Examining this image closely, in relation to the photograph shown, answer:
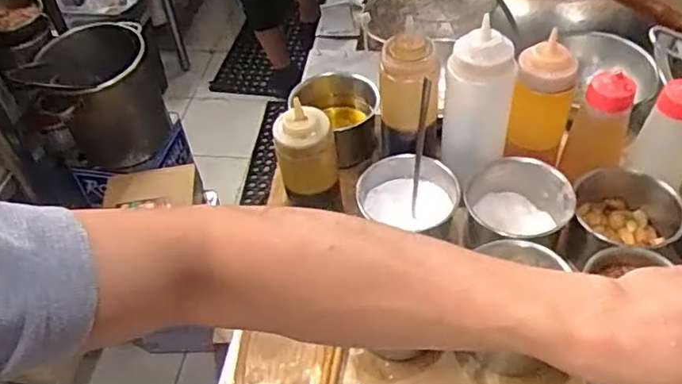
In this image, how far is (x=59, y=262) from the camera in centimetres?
26.9

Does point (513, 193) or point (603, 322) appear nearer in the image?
point (603, 322)

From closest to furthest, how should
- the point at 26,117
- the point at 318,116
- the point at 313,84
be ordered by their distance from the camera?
the point at 318,116 < the point at 313,84 < the point at 26,117

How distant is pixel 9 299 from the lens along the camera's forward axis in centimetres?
25.3

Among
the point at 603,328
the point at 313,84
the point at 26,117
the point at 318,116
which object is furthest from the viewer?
the point at 26,117

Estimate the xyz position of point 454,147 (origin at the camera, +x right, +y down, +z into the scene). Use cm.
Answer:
(13.6, -5.3, 73.1)

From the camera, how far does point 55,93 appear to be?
1.28 m

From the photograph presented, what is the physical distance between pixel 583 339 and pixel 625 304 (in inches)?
1.17

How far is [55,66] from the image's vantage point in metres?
1.29

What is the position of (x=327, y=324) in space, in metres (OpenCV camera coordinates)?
(-0.007, 0.070, 0.323)

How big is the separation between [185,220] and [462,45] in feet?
1.46

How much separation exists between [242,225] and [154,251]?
1.82 inches

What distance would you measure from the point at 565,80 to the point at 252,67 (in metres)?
1.65

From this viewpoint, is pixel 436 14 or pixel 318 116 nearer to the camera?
pixel 318 116

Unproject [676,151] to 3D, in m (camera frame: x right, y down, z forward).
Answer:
(0.380, -0.045, 0.691)

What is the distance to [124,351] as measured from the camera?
1.56m

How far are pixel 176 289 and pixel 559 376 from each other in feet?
1.53

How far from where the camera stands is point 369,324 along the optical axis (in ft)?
1.03

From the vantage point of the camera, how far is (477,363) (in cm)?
64.7

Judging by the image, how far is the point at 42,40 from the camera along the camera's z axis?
1.42 metres

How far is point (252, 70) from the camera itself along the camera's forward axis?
2.19 meters

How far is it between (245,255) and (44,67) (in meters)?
1.15
